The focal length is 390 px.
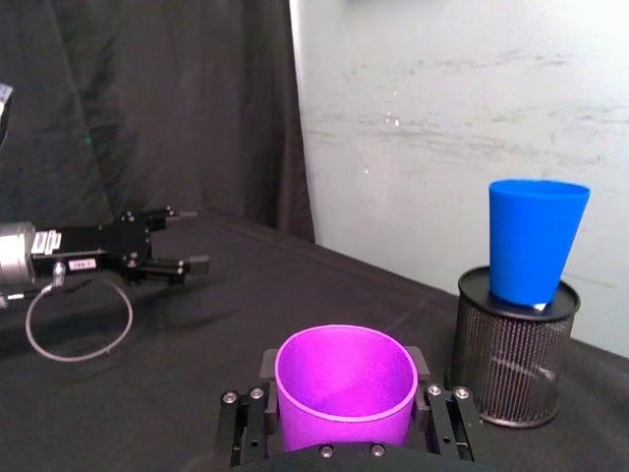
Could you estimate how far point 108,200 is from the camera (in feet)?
2.48

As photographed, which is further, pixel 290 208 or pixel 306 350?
pixel 290 208

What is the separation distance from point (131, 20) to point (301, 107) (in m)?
0.44

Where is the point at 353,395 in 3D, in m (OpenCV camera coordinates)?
(0.017, 0.069, 0.168)

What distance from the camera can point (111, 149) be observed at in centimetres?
74.6

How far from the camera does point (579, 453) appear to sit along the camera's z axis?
266 mm

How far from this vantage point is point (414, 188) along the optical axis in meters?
0.82

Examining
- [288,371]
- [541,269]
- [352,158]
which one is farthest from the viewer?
[352,158]

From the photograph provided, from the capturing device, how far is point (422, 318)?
0.44 metres

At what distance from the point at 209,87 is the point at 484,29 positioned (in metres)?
0.55

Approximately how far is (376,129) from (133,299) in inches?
23.84

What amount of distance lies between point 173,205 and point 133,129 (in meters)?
0.17

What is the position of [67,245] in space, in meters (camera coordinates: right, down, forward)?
(-0.225, 0.008, 0.350)

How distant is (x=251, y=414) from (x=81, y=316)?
419 millimetres

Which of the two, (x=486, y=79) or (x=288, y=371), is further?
(x=486, y=79)

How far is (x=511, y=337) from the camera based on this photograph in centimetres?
26.7

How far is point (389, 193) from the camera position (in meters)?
0.87

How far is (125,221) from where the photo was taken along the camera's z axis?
0.39 metres

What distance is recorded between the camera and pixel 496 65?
2.066 ft

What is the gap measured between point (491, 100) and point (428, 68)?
5.66 inches

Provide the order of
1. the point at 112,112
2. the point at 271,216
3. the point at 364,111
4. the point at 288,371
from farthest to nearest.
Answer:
the point at 271,216, the point at 364,111, the point at 112,112, the point at 288,371

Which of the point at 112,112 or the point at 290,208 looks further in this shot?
the point at 290,208

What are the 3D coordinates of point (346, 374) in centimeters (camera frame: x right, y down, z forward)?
(1.4, 5.9, 16.6)
